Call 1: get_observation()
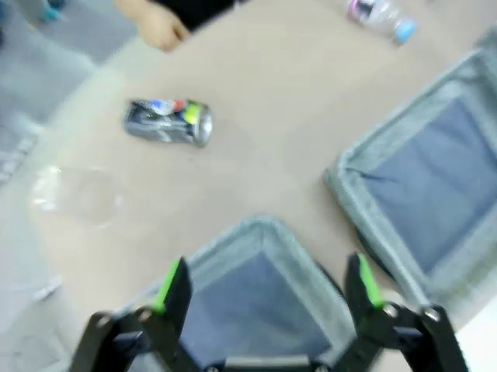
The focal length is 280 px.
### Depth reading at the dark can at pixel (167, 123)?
32.6 cm.

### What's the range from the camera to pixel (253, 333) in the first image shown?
32.5 cm.

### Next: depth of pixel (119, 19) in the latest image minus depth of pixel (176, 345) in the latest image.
144.1 cm.

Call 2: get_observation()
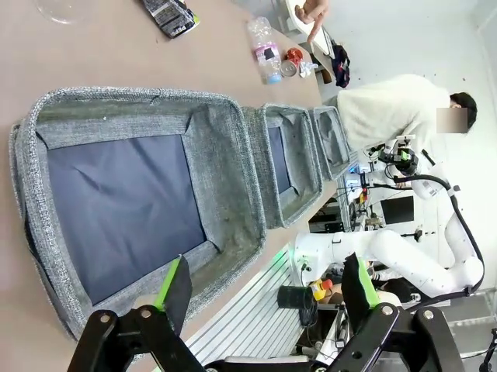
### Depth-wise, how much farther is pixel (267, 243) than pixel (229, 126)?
20.9 cm.

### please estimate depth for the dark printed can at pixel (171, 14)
34.4 cm.

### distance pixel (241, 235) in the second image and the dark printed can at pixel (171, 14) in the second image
34.7 cm.

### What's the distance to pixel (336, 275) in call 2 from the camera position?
112.0 cm.

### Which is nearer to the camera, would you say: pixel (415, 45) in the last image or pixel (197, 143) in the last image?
Pixel (197, 143) in the last image.

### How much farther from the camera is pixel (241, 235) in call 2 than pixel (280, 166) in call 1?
6.7 cm.

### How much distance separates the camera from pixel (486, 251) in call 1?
27.1 cm.

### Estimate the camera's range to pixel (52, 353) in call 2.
19.1 cm.

